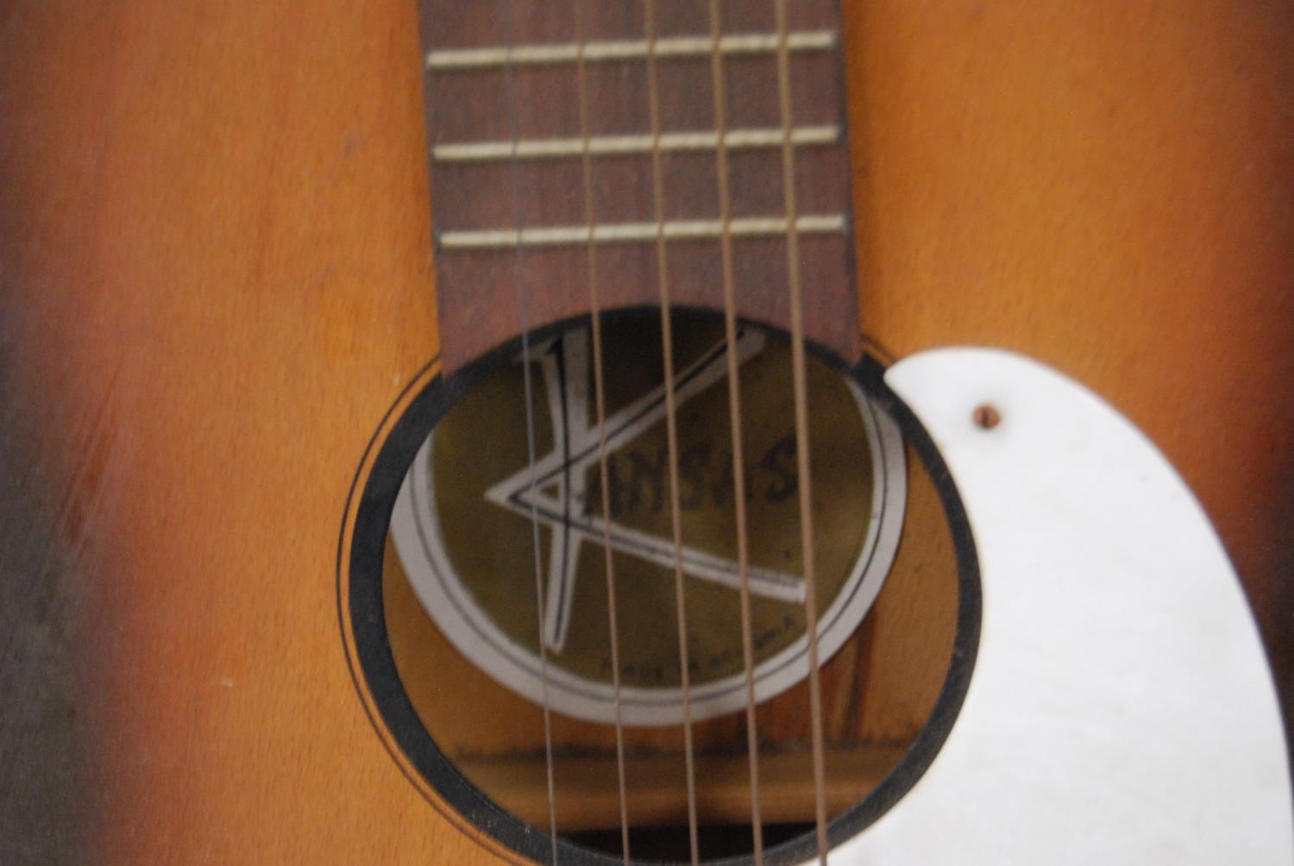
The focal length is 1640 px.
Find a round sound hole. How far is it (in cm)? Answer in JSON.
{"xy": [545, 612], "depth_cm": 26.4}
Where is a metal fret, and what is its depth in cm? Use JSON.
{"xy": [629, 145], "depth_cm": 21.4}
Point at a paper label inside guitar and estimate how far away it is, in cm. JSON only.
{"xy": [566, 527], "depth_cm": 26.4}
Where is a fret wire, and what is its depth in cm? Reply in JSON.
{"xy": [626, 49], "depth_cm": 21.3}
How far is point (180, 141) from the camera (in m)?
0.220
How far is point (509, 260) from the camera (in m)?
0.217
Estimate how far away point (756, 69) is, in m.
0.213
